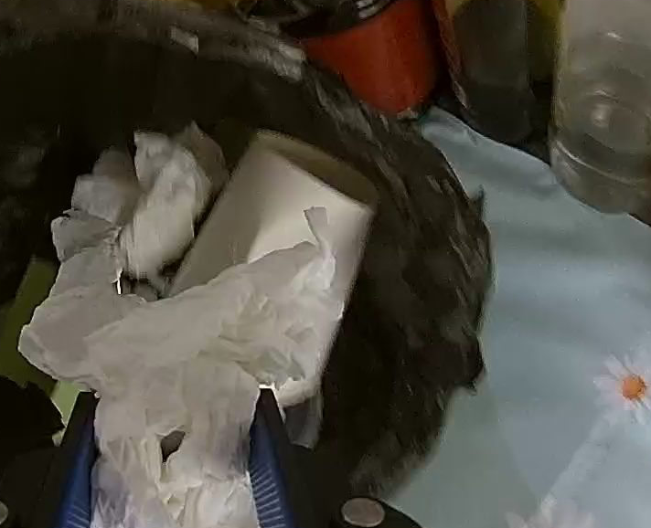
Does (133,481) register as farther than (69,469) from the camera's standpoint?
Yes

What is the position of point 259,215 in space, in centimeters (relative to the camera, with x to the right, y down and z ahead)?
(-2.2, -1.7, 18.9)

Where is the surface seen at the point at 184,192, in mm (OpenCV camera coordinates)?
(-53, -28, 209)

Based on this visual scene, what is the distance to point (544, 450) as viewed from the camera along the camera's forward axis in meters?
0.24

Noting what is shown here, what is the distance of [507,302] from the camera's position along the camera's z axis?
0.887 feet

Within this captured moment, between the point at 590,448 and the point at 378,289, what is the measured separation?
0.433 feet

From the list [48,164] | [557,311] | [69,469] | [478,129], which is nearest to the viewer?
[69,469]

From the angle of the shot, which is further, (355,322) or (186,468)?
(355,322)

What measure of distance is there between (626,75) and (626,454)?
164 millimetres

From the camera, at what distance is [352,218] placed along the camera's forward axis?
0.20 m

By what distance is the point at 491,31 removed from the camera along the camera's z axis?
0.22m

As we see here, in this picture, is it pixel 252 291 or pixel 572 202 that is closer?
pixel 252 291

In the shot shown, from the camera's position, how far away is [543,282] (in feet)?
0.88

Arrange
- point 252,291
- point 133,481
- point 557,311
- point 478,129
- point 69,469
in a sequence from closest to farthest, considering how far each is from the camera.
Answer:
point 69,469, point 133,481, point 252,291, point 557,311, point 478,129

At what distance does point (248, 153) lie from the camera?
0.20 meters

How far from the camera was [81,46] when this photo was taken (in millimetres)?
123

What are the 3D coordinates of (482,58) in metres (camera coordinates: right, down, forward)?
(0.075, -0.090, 0.236)

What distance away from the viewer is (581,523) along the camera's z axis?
0.23m

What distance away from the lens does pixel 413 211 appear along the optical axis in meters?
0.17

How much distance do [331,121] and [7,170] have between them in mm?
157

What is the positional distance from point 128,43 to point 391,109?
18.9cm

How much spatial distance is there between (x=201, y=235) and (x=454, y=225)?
99 millimetres

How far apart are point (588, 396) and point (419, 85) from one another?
6.96 inches
